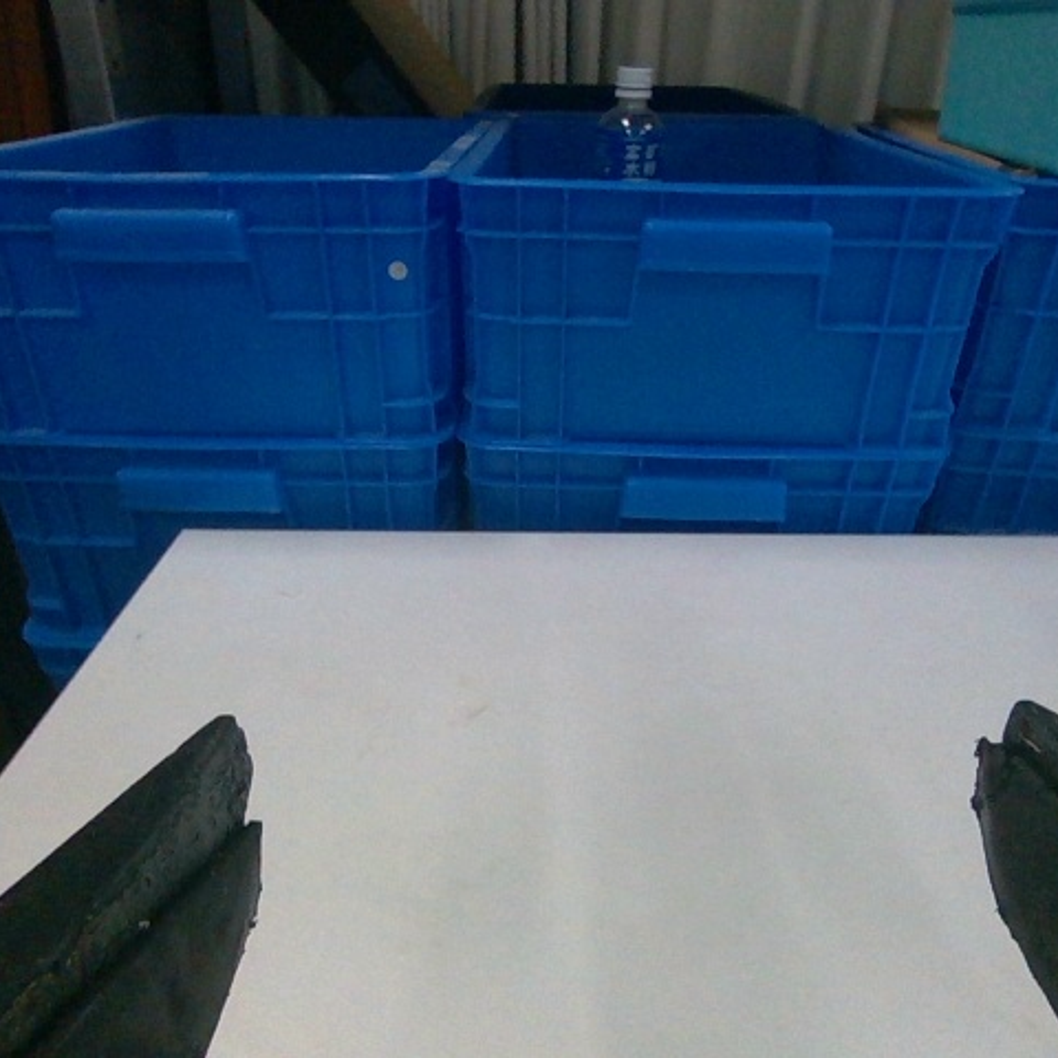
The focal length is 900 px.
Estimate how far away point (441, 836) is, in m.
0.361
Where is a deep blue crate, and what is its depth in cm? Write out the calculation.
Location: (523, 486)
Edges: (467, 483), (927, 496)
Size in pixels = sqrt((927 - 467)**2 + (496 - 483)**2) = 460 px
Actual size ~ 30.0 cm
Depth = focal length * actual size / size in pixels = 900 * 30.0 / 460 = 58.7 cm
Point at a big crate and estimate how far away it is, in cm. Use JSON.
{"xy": [214, 276], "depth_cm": 50.0}
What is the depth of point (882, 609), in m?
0.505
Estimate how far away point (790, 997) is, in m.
0.301
